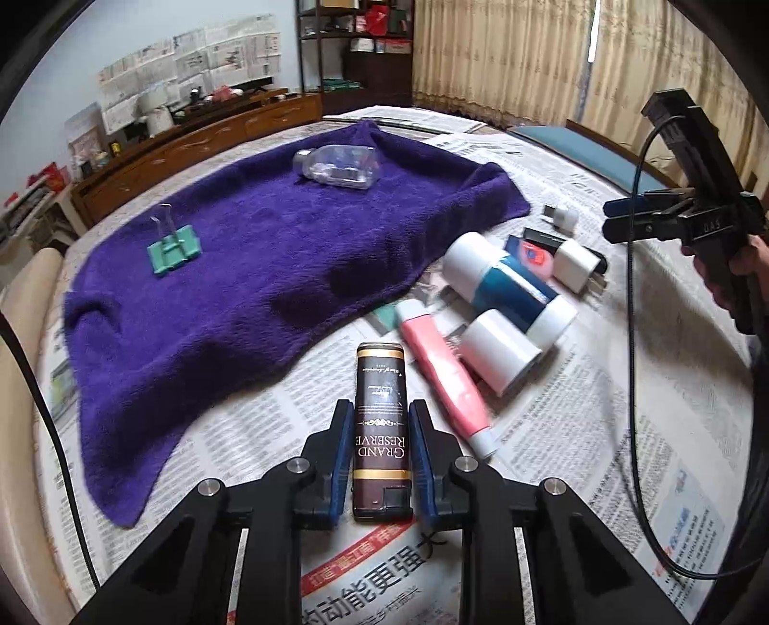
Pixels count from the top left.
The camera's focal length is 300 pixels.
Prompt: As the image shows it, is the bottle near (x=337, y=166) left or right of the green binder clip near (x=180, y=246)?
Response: right

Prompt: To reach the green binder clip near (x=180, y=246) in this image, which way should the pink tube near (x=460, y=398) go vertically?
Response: up

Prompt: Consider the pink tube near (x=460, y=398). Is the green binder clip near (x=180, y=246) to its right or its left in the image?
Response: left

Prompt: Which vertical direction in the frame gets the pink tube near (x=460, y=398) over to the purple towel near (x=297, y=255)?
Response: up

